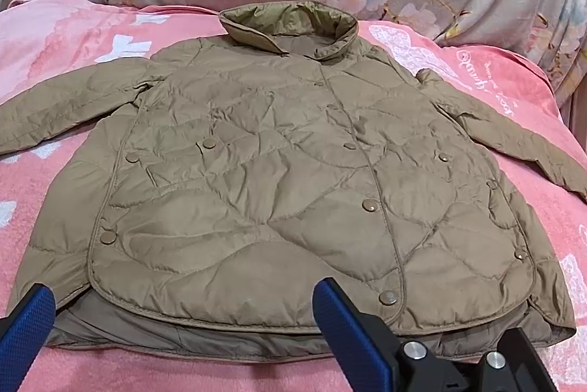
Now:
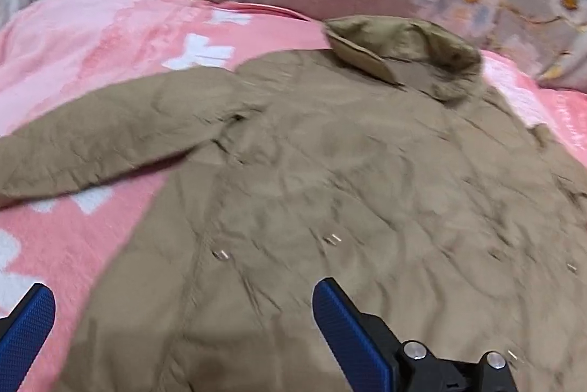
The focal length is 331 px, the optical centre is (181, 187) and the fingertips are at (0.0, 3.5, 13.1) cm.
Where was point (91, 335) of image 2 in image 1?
[48, 213]
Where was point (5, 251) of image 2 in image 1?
out of view
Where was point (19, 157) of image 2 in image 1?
out of view
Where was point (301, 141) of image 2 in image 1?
[190, 94]
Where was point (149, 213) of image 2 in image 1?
[84, 142]
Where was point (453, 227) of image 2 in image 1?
[306, 131]
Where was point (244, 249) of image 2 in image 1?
[147, 156]
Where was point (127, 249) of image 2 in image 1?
[70, 166]
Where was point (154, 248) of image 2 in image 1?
[89, 161]
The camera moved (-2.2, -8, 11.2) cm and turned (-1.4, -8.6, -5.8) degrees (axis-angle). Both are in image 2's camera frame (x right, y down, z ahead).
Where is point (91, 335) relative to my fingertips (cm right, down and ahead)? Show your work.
Same point in image 1: (48, 213)
Lens distortion: too large to triangulate
Depth by eye ≈ 17.1 cm
Right of the camera ≈ -5.2 cm
Down from the camera ≈ 8.5 cm
Offset = (right, down, depth) - fingertips = (-5.2, 8.5, 17.1) - (0.0, 3.5, 13.1) = (-5.2, 5.0, 4.0) cm
Between the fingers? no
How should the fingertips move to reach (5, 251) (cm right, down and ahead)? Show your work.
Same point in image 1: out of view, so can't triangulate
Depth by eye ≈ 25.2 cm
Right of the camera ≈ -15.1 cm
Down from the camera ≈ 5.5 cm
Offset = (right, down, depth) - fingertips = (-15.1, 5.5, 25.2) - (0.0, 3.5, 13.1) = (-15.1, 2.0, 12.1) cm
Between the fingers? no
